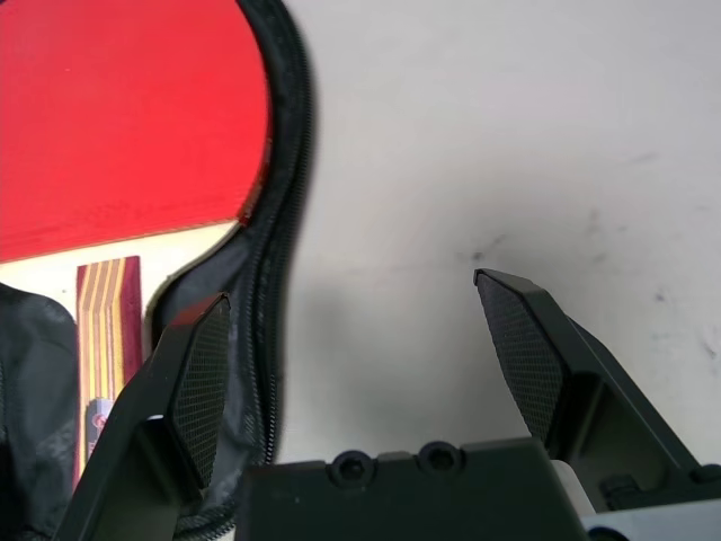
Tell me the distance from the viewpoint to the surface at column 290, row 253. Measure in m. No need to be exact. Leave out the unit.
0.20
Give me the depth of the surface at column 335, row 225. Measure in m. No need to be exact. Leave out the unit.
0.20
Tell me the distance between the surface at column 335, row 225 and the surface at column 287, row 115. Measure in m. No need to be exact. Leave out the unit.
0.06
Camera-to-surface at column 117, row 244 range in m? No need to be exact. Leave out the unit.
0.19
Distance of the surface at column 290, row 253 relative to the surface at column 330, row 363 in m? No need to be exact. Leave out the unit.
0.05
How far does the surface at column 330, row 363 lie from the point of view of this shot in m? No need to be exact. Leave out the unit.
0.19
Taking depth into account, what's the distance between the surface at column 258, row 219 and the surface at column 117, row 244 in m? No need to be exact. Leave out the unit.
0.06
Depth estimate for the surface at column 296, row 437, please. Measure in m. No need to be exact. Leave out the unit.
0.18
